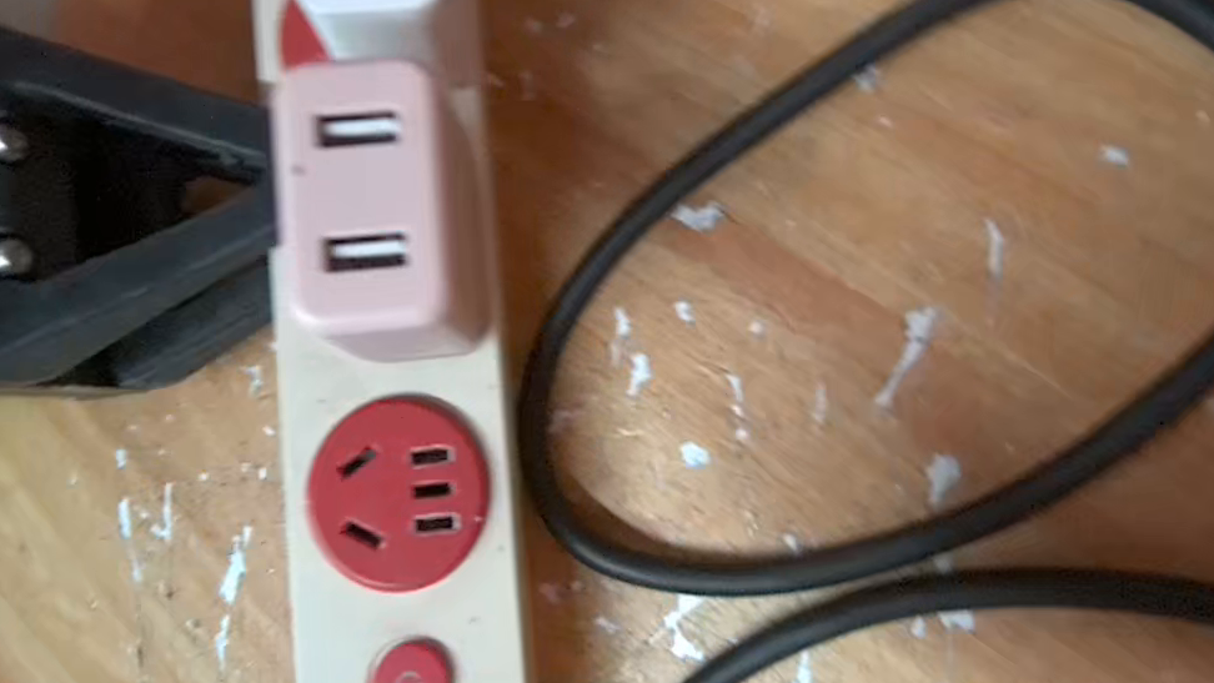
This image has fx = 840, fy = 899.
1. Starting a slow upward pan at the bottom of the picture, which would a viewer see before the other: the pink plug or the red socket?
the red socket
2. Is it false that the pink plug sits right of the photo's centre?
yes
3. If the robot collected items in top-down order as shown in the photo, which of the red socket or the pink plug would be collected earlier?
the pink plug
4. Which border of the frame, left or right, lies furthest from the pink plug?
right
